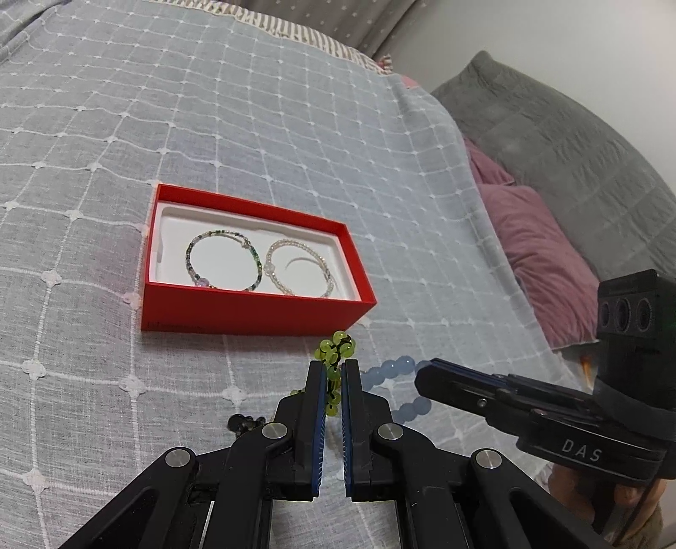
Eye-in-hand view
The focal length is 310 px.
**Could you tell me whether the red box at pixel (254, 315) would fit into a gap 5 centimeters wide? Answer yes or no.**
No.

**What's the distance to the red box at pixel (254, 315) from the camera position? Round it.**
Looks like 0.21 meters.

